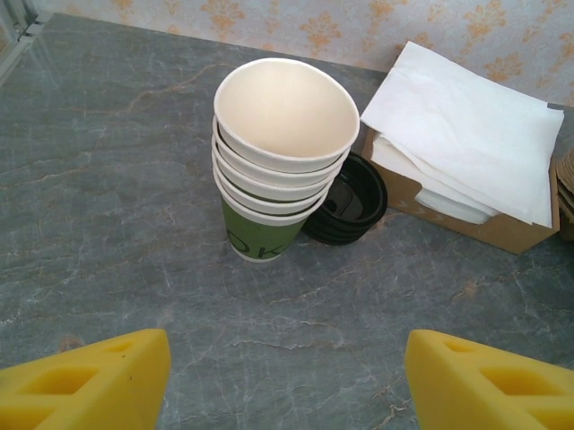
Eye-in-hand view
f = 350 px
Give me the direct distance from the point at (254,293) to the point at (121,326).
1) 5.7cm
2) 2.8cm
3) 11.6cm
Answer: 3) 11.6cm
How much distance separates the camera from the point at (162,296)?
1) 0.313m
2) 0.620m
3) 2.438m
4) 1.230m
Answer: 1) 0.313m
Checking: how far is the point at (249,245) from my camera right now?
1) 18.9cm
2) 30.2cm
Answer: 2) 30.2cm
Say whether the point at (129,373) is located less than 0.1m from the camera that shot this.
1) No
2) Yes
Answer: 2) Yes
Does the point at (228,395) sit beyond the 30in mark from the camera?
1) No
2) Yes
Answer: 1) No
